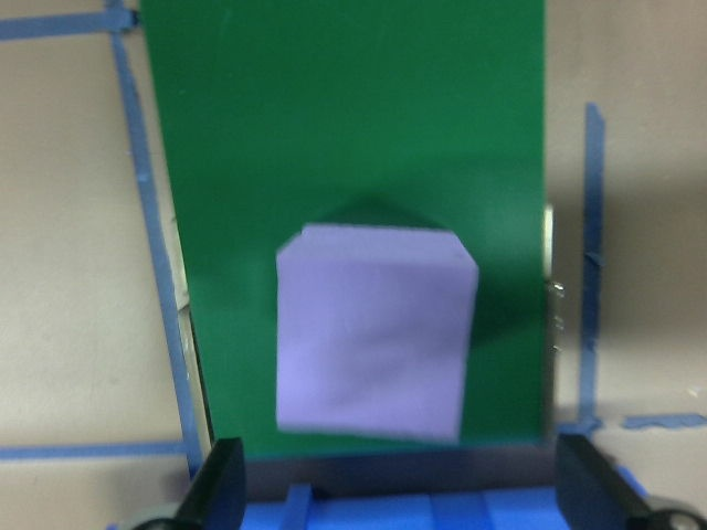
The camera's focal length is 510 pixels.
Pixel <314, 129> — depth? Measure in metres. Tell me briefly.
Its depth is about 0.199 metres.
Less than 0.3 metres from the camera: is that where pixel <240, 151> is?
yes
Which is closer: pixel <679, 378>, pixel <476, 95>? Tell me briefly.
Pixel <476, 95> is closer to the camera.
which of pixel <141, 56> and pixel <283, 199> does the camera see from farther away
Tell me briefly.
Probably pixel <141, 56>.
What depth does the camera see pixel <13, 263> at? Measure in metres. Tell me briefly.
Somewhere near 0.284 metres.
